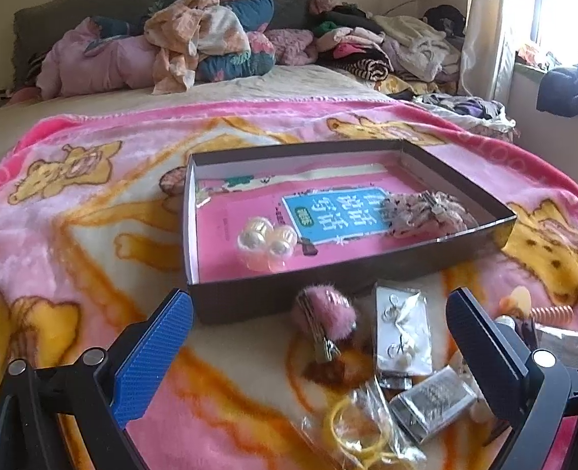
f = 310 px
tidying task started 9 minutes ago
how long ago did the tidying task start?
9 minutes ago
The earring card seen at 402,334 from the spot at pixel 198,51, distance? (in cm) Digits only.
117.9
Need depth of the spot at pixel 404,3 from the camera. (in cm) Digits only.
186.5
depth from camera for the earring card seen at 402,334
(in cm) Digits only.
18.5
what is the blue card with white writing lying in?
it's lying in the open box with the pink inside.
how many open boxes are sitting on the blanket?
there's just one.
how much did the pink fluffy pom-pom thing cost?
can't tell its price from a photo.
